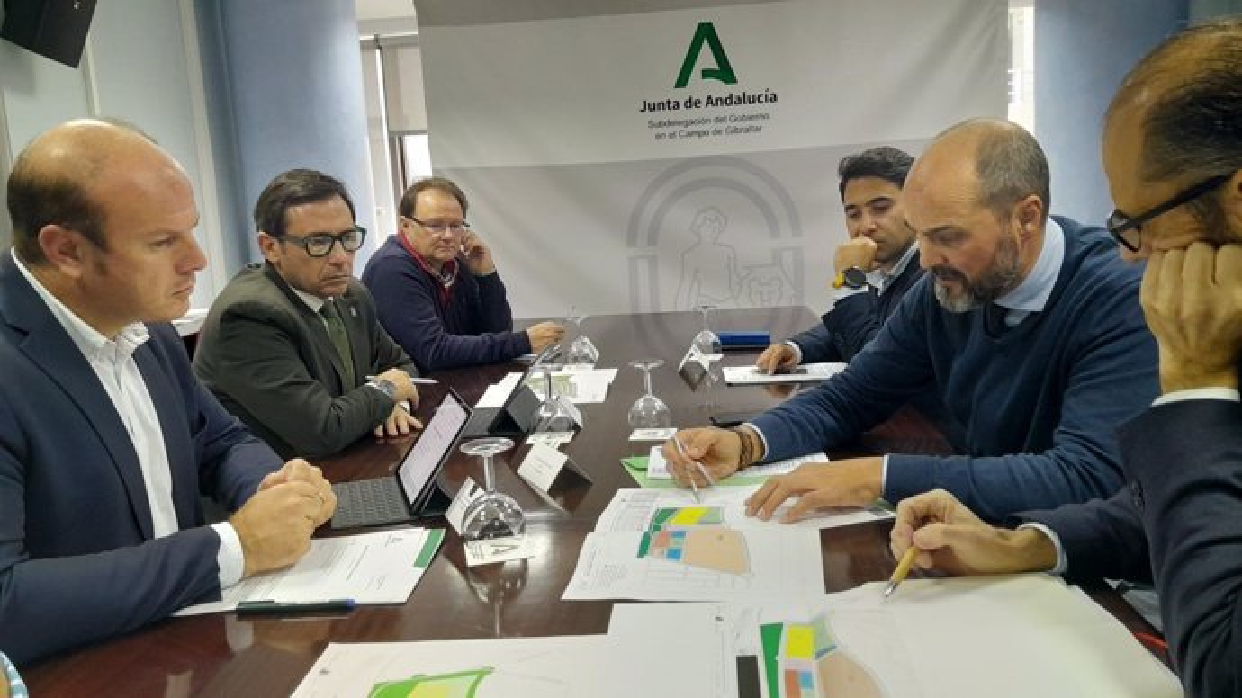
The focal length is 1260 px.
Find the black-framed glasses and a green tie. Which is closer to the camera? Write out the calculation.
Black-framed glasses: pixel (1136, 223), depth ≈ 144.3 cm
Green tie: pixel (339, 339), depth ≈ 306.3 cm
Comparison: 144.3 < 306.3
Closer to the camera: black-framed glasses
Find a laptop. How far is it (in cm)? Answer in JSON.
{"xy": [405, 477], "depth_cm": 203.3}
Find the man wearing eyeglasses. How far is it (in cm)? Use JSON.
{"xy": [306, 331], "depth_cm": 273.3}
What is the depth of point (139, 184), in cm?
191.0
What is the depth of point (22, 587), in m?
1.612
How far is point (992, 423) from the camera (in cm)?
220.5
